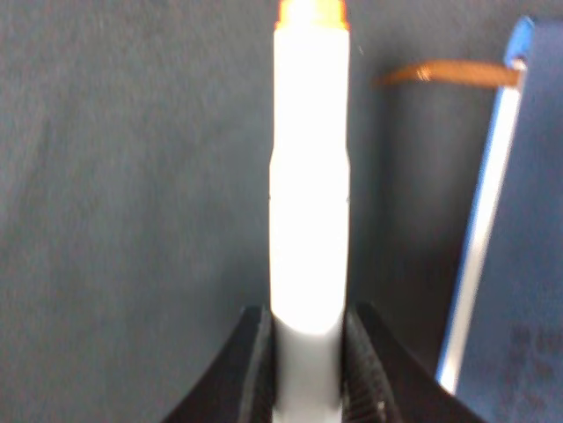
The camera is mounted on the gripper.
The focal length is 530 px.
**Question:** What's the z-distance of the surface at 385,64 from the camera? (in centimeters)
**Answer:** 16.8 centimeters.

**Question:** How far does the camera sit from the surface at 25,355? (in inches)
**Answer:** About 7.4 inches.

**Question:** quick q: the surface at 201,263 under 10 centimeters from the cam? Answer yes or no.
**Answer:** no

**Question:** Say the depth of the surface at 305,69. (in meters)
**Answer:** Depth: 0.100 meters.

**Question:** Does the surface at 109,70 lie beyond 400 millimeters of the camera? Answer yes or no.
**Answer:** no

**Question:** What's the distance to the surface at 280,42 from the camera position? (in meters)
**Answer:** Depth: 0.102 meters.

